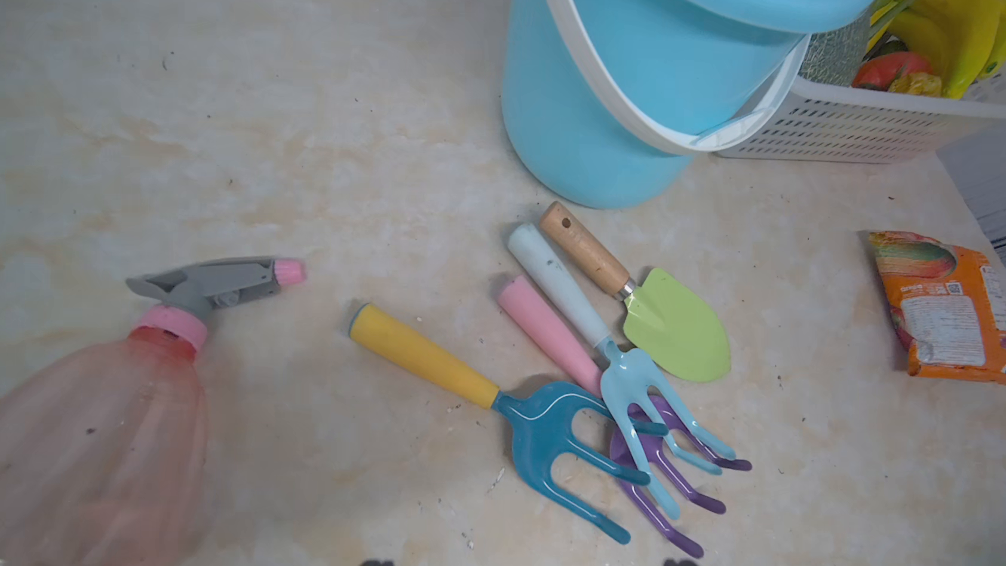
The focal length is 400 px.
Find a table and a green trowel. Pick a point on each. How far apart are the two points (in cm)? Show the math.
Table: pixel (333, 120), depth ≈ 30.8 cm
Green trowel: pixel (674, 330), depth ≈ 31.9 cm
Difference in the image plane ≈ 30.6 cm
Depth difference = 31.9 − 30.8 = 1.1 cm
Total distance = √(difference in the image plane² + depth difference²) = √(30.6² + 1.1²) = 30.6 cm
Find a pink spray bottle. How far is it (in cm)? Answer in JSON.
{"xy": [73, 473], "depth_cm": 15.5}
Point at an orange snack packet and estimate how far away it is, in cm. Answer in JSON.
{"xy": [953, 311], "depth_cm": 36.7}
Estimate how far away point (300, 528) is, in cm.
22.3
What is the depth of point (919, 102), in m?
0.329
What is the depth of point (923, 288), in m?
0.376
